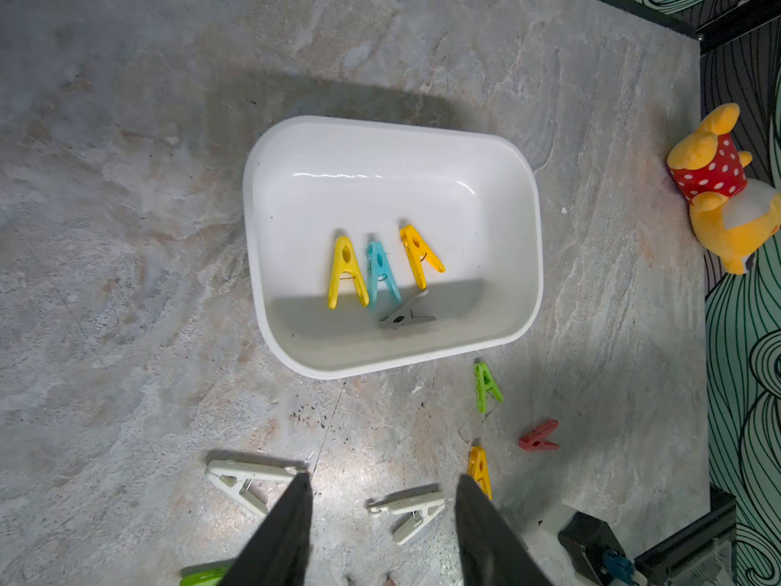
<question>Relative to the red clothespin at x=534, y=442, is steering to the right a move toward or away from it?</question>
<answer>Toward</answer>
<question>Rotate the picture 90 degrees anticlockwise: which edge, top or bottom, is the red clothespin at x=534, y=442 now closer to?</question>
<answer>Top</answer>
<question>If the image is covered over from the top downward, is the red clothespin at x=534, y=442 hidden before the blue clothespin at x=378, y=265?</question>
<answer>No</answer>
